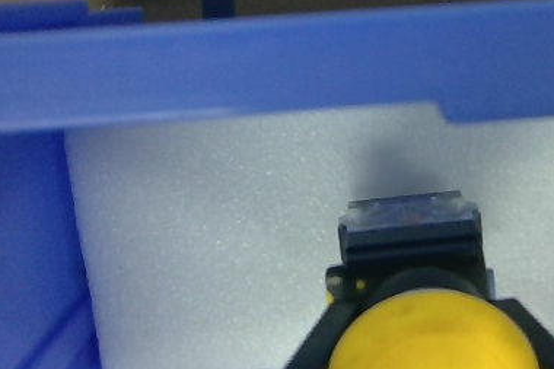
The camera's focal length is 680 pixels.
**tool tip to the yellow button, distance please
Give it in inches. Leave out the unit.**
1.4

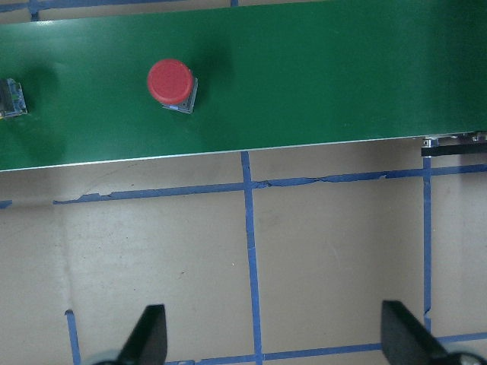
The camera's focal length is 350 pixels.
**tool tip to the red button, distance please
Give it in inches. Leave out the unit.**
8.9

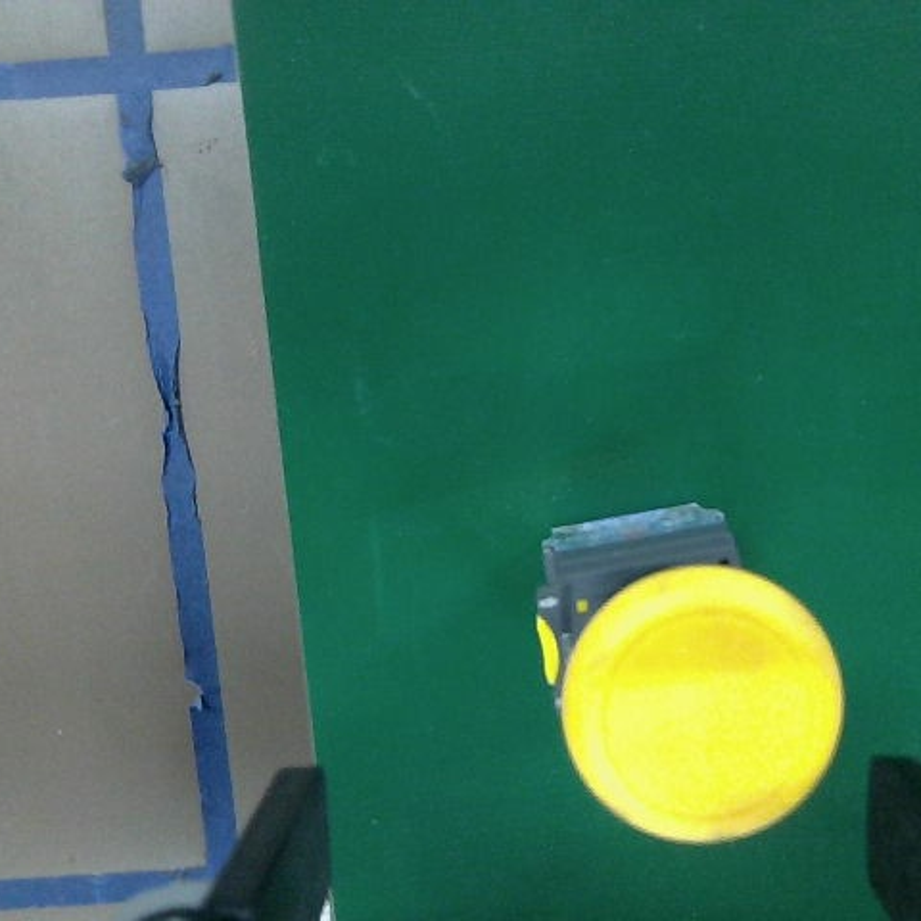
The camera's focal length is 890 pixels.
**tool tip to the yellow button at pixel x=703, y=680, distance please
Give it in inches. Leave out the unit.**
1.5

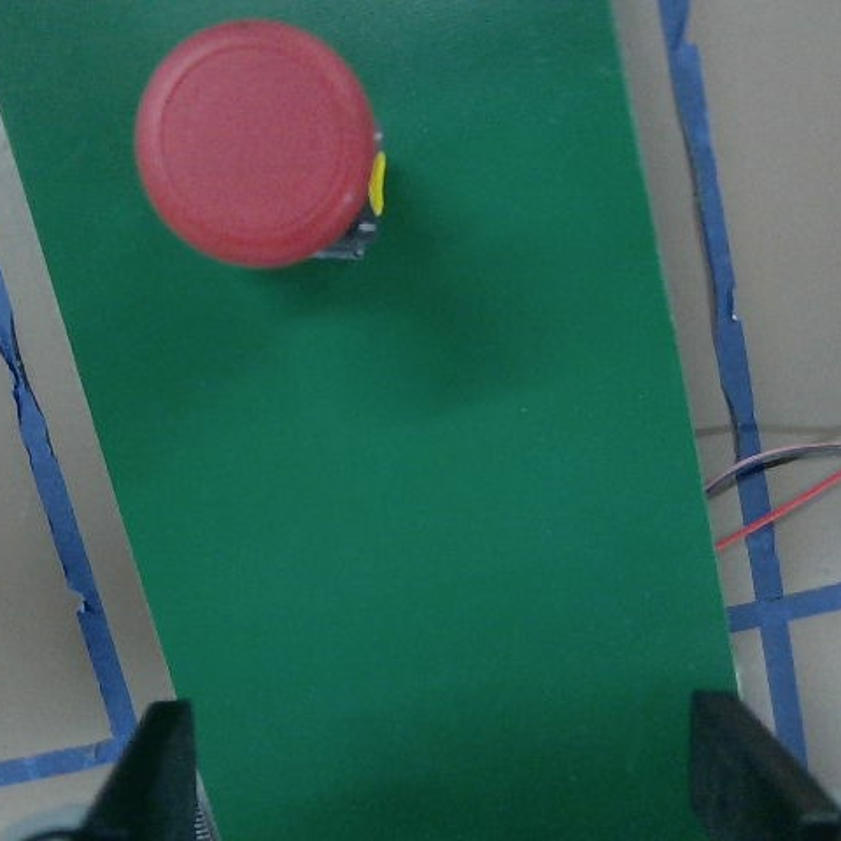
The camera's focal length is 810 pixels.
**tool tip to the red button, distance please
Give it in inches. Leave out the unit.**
4.5

